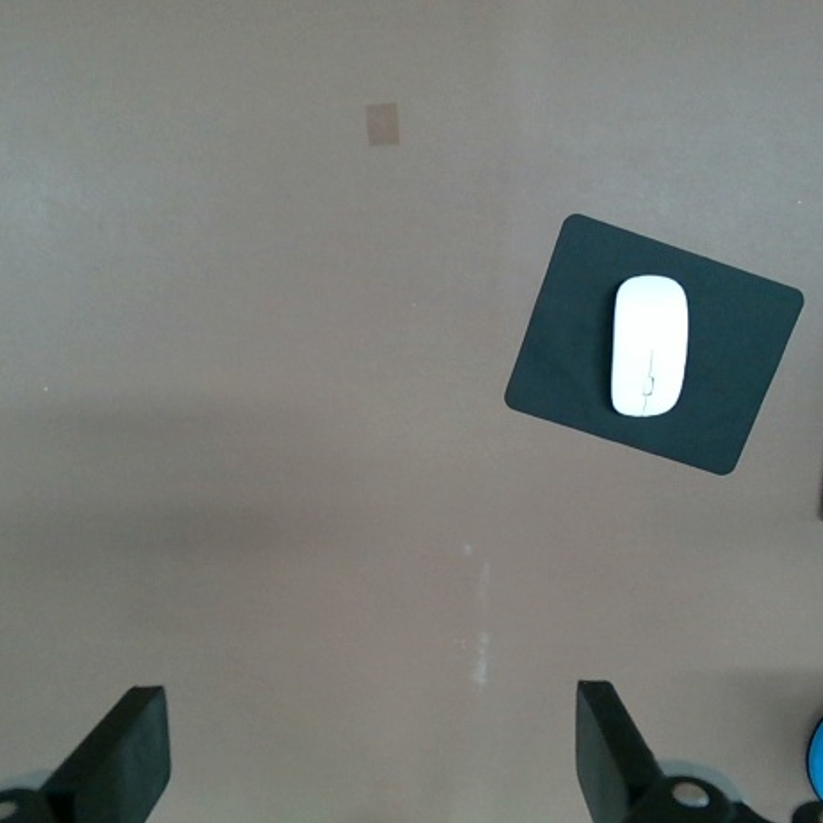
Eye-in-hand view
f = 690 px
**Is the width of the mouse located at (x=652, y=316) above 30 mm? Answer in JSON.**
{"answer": true}

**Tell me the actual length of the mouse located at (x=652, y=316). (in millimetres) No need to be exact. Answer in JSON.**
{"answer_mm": 112}

